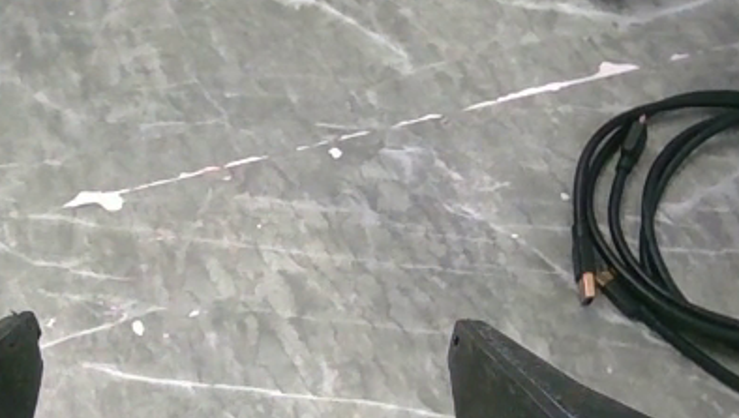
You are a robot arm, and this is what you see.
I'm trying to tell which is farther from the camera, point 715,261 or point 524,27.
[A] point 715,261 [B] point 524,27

B

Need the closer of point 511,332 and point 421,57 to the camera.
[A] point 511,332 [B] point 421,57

A

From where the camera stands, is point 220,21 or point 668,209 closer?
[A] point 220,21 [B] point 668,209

B

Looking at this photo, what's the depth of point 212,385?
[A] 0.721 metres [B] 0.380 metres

B

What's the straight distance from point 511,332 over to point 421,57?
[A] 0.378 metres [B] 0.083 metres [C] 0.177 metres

C

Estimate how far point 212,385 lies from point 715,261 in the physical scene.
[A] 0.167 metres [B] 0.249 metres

B

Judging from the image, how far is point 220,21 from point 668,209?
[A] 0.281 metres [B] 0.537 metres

A

